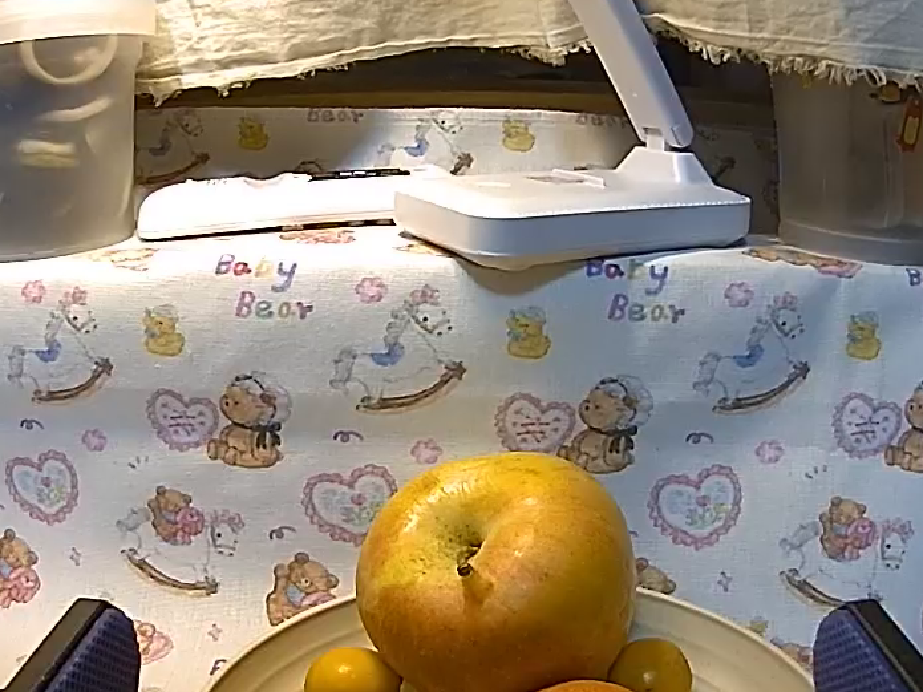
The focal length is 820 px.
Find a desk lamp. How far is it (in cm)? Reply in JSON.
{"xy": [659, 201], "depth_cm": 29.1}
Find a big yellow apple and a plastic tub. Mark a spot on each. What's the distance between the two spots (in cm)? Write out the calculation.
Big yellow apple: pixel (496, 566), depth ≈ 22.0 cm
Plastic tub: pixel (865, 153), depth ≈ 29.2 cm
Gap in the image plane ≈ 20.5 cm
Depth gap = 29.2 - 22.0 = 7.2 cm
Straight-line distance = sqrt(gap in the image plane^2 + depth gap^2) = sqrt(20.5^2 + 7.2^2) = 21.7 cm
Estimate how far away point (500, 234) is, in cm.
26.3
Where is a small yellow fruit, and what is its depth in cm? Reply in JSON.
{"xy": [348, 687], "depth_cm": 23.9}
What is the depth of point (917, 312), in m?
0.289
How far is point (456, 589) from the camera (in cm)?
21.8
